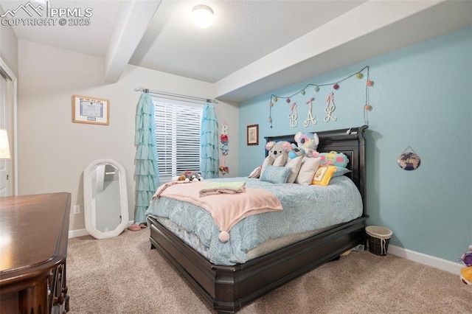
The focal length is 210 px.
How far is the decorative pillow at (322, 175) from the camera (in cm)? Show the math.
Endpoints: (311, 184), (336, 167)
Physical size: about 35.0 cm
Apparent size = sqrt((336 - 311)^2 + (184 - 167)^2) = 30 px
Depth = focal length * physical size / apparent size = 210 * 35.0 / 30 = 245.0 cm
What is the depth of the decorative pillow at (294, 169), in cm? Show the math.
Endpoints: (299, 156), (288, 183)
Physical size: about 36.6 cm
Apparent size = sqrt((299 - 288)^2 + (183 - 156)^2) = 29 px
Depth = focal length * physical size / apparent size = 210 * 36.6 / 29 = 265.0 cm
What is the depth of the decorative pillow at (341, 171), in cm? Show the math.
Endpoints: (333, 174), (351, 171)
Physical size: about 21.6 cm
Apparent size = sqrt((351 - 333)^2 + (174 - 171)^2) = 18 px
Depth = focal length * physical size / apparent size = 210 * 21.6 / 18 = 252.0 cm
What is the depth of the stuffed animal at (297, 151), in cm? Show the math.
Endpoints: (288, 153), (304, 153)
Physical size: about 23.8 cm
Apparent size = 304 - 288 = 16 px
Depth = focal length * physical size / apparent size = 210 * 23.8 / 16 = 312.4 cm
